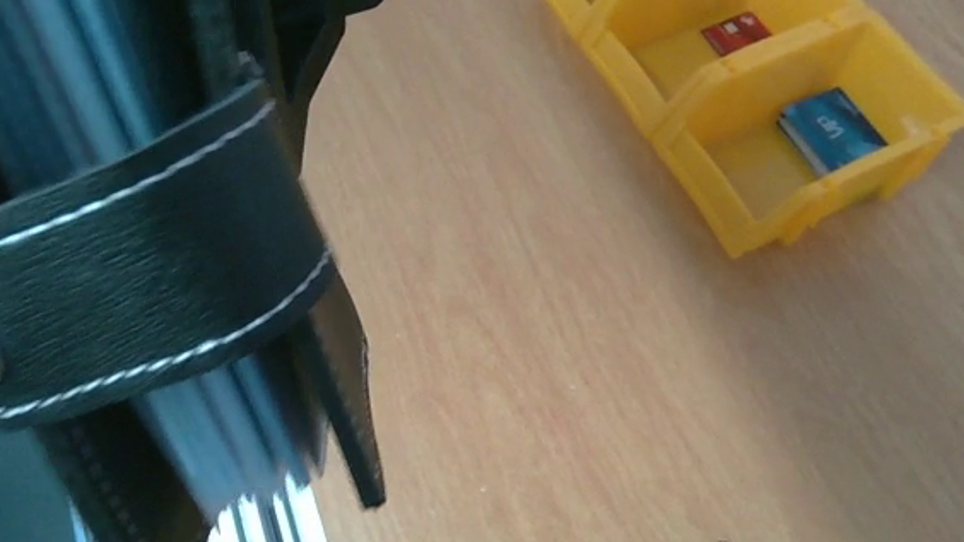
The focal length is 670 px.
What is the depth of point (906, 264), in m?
0.499
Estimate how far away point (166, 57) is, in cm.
6.9
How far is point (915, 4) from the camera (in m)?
0.594
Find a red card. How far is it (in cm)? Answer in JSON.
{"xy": [742, 29], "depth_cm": 59.8}
